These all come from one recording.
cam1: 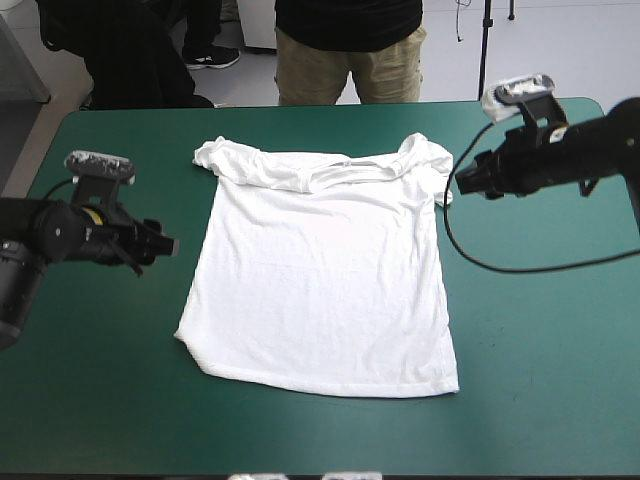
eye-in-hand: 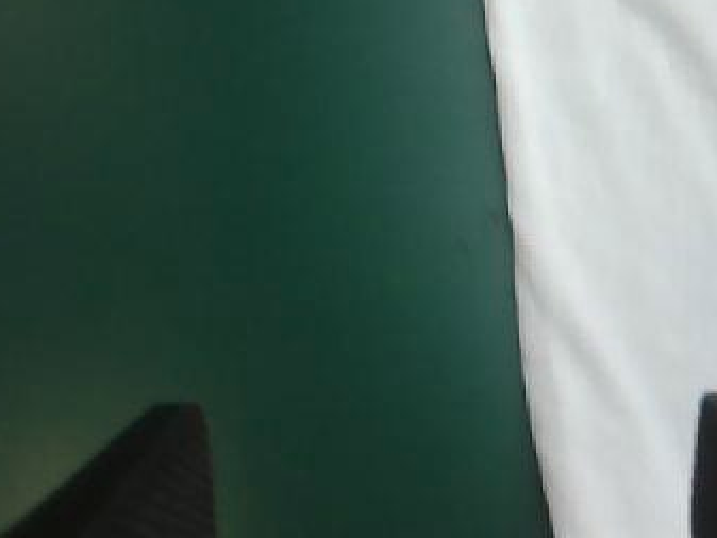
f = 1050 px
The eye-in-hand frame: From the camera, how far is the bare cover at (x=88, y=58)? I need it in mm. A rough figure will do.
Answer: 351
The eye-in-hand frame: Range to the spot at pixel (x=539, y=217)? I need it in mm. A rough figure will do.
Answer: 319
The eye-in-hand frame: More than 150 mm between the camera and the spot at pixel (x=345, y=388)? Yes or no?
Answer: yes
